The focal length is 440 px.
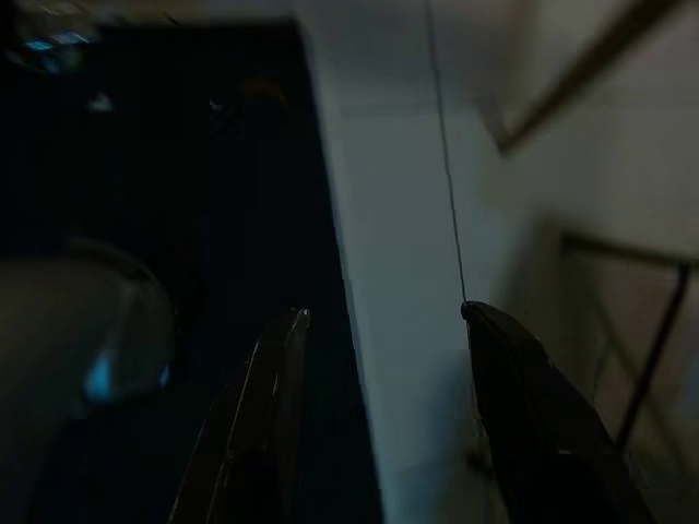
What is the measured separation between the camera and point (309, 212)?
716 millimetres

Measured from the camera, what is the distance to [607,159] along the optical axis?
2.629 feet

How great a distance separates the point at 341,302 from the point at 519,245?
1.189 ft

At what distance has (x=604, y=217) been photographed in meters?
0.817

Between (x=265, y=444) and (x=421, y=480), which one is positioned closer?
(x=265, y=444)

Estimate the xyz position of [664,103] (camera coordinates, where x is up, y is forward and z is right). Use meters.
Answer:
(0.280, 0.804, 0.573)

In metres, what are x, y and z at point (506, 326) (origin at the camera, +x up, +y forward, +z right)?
(-0.014, 0.092, 0.032)

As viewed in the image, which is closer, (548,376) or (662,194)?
(548,376)

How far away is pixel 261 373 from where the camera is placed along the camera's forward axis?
81 millimetres

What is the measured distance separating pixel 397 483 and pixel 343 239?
0.442 m

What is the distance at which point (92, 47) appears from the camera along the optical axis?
61.5 cm

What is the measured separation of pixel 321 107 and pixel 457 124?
0.246 metres

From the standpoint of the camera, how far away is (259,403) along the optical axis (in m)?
0.075

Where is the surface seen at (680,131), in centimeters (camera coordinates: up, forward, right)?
(23.2, 81.9, 61.4)

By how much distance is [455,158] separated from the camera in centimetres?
79.8

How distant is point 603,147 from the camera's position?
0.791 metres

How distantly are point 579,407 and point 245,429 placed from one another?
55 mm

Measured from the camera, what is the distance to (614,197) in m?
0.815

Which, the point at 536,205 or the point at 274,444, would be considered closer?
the point at 274,444

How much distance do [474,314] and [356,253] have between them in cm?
65.5

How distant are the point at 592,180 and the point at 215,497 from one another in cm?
89.5
